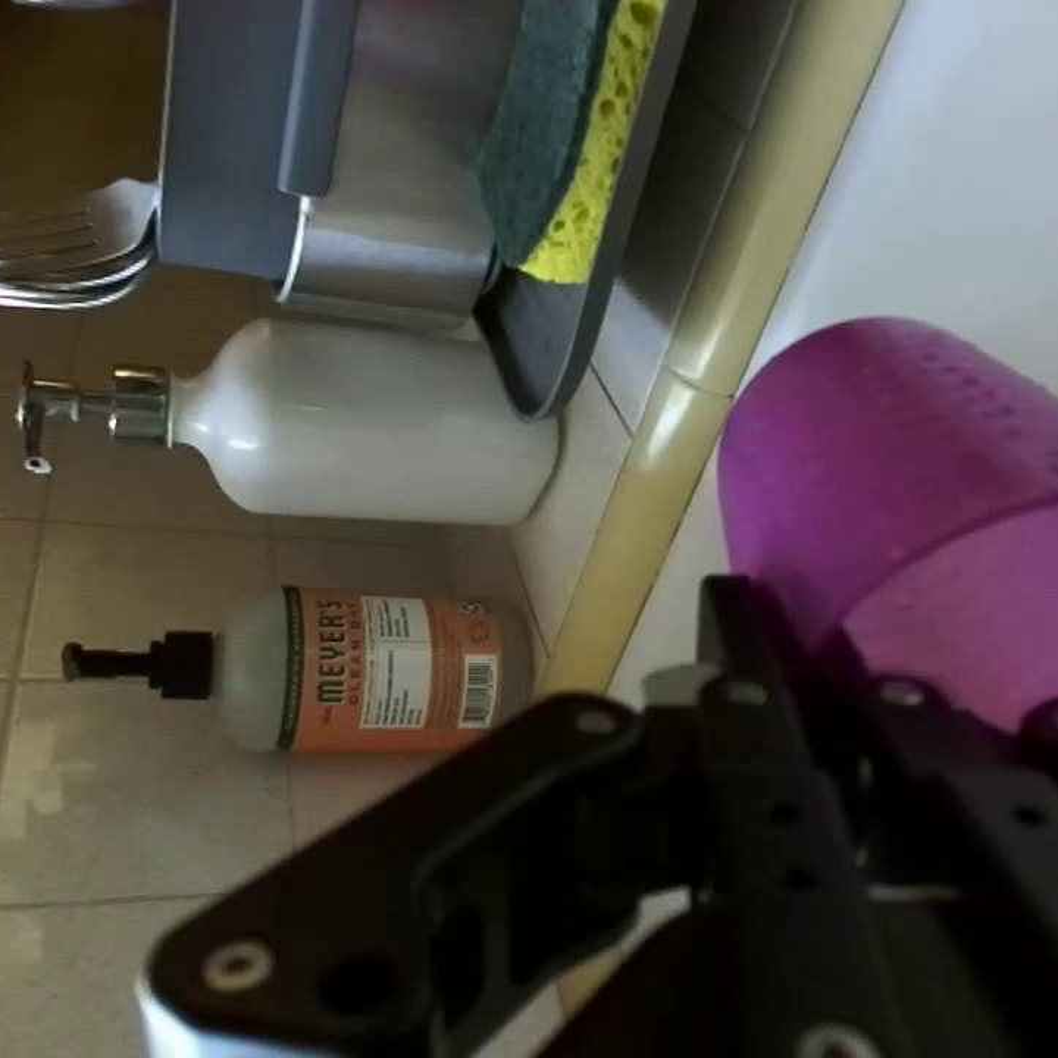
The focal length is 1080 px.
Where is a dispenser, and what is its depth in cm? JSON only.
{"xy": [390, 425], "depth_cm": 42.5}
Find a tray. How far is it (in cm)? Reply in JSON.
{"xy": [551, 347], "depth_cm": 32.9}
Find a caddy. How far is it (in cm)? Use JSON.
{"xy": [234, 149], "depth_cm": 32.9}
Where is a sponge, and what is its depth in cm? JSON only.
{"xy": [573, 149], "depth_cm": 27.3}
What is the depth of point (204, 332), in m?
0.638
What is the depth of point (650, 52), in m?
0.266
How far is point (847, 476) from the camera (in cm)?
14.8
